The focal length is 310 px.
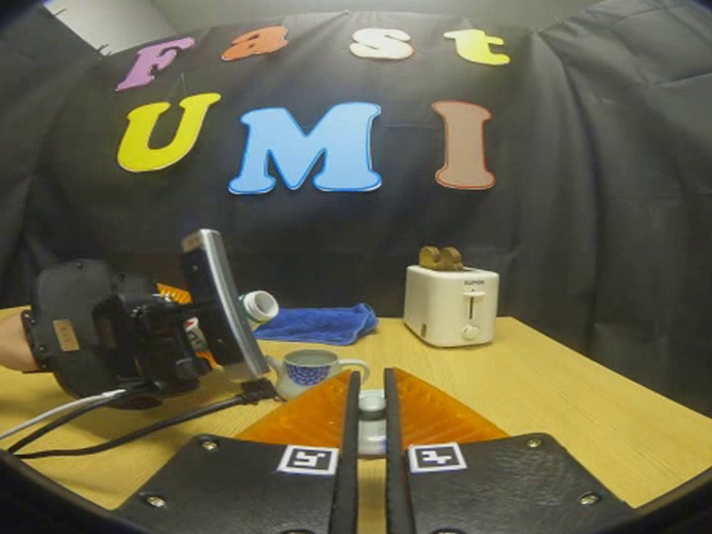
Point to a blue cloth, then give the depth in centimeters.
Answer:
(319, 325), 60.3 centimeters

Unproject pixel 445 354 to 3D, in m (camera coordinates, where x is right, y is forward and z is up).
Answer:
(0.152, 0.492, -0.168)

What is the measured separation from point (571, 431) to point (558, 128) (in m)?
0.918

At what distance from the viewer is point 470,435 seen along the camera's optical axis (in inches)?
3.15

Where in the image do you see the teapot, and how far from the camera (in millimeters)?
(311, 369), 321 millimeters

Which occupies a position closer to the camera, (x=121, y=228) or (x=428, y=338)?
(x=428, y=338)

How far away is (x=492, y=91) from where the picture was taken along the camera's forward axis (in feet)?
2.284

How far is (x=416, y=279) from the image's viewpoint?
64.7cm

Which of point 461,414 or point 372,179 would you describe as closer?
point 461,414

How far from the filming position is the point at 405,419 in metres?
0.097

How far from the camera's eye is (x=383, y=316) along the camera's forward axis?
2.521 feet

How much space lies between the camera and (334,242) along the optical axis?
73.7 cm

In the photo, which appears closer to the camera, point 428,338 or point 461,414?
point 461,414

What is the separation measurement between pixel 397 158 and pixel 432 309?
16.82 inches

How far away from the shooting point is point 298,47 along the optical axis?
0.695 meters

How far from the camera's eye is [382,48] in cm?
69.8

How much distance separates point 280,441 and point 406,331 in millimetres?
595

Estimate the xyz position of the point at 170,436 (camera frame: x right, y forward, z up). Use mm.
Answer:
(-172, 202, -179)

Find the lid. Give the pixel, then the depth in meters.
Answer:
(370,413), 0.112 meters

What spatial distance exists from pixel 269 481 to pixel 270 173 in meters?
0.753
